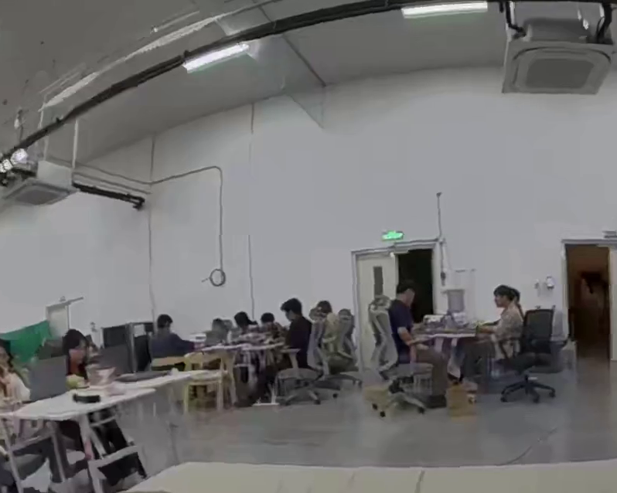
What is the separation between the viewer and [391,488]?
45.32 inches

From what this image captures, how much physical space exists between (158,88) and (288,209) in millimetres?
3416

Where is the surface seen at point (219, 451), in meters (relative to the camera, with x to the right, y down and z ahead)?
(-0.852, 1.665, 3.537)

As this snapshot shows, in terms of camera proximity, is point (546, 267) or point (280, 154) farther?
point (280, 154)

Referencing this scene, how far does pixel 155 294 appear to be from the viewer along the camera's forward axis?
918.7 centimetres

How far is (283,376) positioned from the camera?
202.36 inches

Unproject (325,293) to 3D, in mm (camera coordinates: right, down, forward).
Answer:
(302, 808, 7751)

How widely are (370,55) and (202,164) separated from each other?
3873 millimetres

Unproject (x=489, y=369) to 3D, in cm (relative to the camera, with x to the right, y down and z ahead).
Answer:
(203.7, 137.0, 454.3)

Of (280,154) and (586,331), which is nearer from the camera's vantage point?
(586,331)

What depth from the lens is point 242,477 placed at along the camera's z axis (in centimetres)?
141.3

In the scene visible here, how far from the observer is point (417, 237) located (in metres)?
7.272

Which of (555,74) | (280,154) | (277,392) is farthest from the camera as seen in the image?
(280,154)

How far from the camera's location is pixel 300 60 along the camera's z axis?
730.1cm

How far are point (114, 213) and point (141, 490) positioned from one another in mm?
9591

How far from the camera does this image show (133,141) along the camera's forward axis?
32.965 feet

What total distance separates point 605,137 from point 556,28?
13.392 feet

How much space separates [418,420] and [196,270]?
614.7 centimetres

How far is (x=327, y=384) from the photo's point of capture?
212.30 inches

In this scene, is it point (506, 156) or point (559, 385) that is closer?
point (559, 385)

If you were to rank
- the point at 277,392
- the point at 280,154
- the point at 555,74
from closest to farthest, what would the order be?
the point at 555,74
the point at 277,392
the point at 280,154

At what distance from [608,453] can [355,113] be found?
7.100m

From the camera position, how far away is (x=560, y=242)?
6361mm
